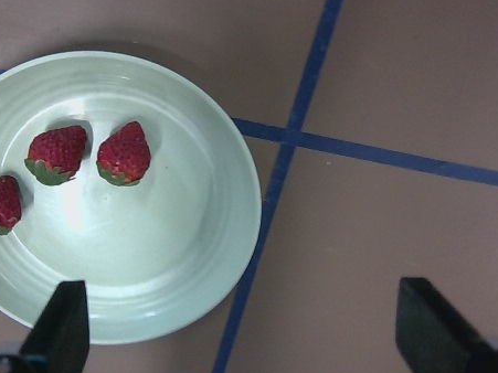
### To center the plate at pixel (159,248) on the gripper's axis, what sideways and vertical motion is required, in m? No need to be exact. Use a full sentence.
The sideways and vertical offset from the gripper's axis to the plate at pixel (159,248) is 0.05 m to the left and 0.06 m down.

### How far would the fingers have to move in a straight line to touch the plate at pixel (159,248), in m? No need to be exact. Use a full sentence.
The distance from the fingertips to the plate at pixel (159,248) is 0.19 m.

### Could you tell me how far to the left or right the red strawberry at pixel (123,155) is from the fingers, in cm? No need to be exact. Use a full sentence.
The lateral offset of the red strawberry at pixel (123,155) from the gripper fingertips is 6 cm to the left.

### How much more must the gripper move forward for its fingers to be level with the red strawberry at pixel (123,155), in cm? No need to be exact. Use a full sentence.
Along the tool axis, the red strawberry at pixel (123,155) sits beyond the tool tip by 14 cm.

